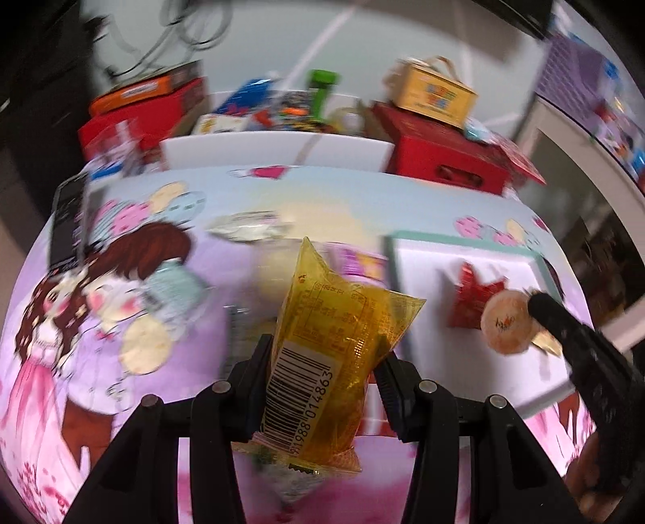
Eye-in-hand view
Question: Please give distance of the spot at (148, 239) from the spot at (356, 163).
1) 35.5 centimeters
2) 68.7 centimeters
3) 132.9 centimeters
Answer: 1)

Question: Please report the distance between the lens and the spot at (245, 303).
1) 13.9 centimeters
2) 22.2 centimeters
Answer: 2)

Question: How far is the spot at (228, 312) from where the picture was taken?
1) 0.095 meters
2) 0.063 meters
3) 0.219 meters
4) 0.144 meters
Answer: 3)

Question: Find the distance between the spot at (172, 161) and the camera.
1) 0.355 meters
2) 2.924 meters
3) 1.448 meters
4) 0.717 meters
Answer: 1)

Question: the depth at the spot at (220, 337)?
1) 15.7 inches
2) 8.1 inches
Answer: 2)

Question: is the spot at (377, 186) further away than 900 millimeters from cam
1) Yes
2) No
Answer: 2)

